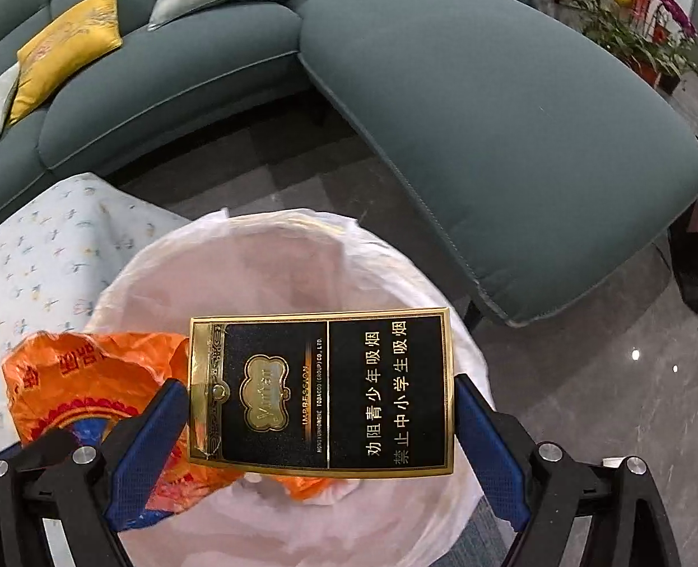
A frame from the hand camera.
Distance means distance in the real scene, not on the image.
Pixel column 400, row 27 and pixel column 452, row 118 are 28.9 cm apart.
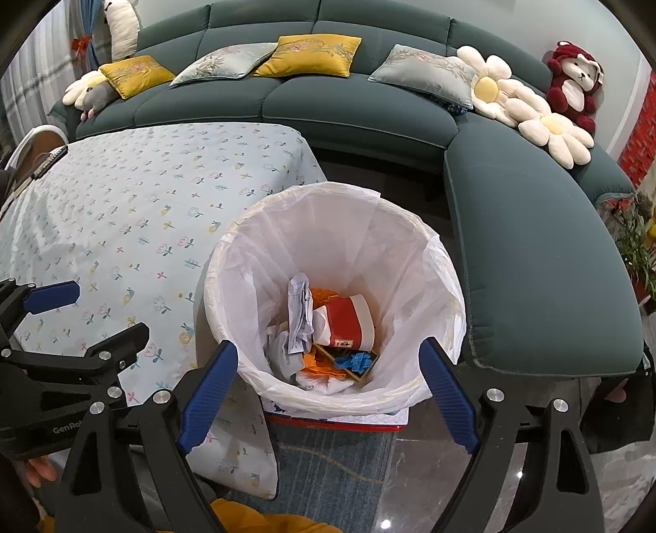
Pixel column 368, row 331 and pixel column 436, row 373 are 28.3 cm apart.
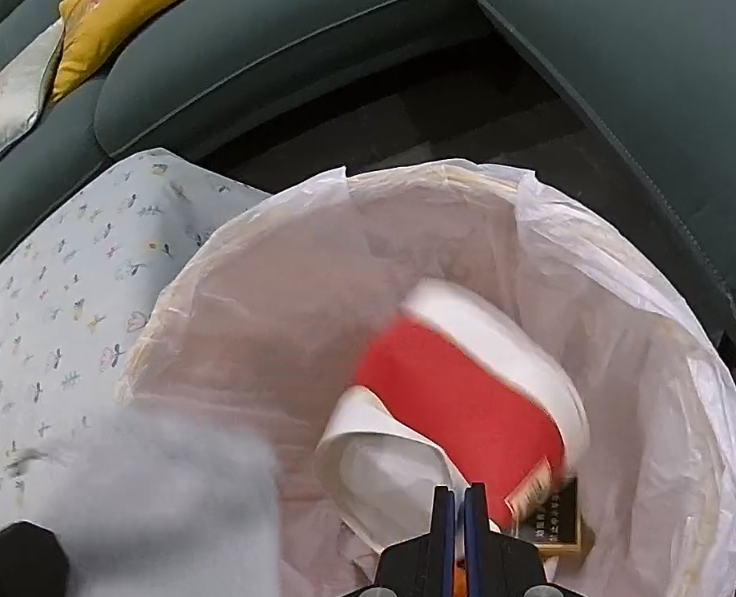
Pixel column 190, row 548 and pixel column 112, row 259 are 21.6 cm apart.
